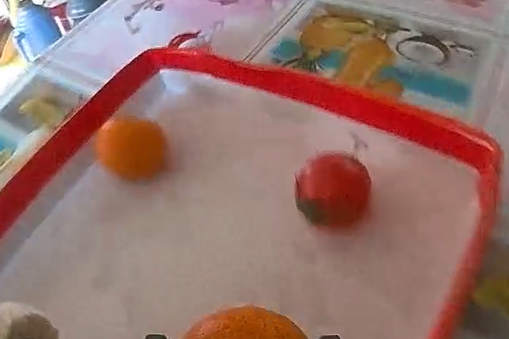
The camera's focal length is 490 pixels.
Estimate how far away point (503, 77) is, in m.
0.240
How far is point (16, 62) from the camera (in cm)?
187.2
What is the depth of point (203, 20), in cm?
32.3
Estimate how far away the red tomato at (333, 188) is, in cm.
18.9
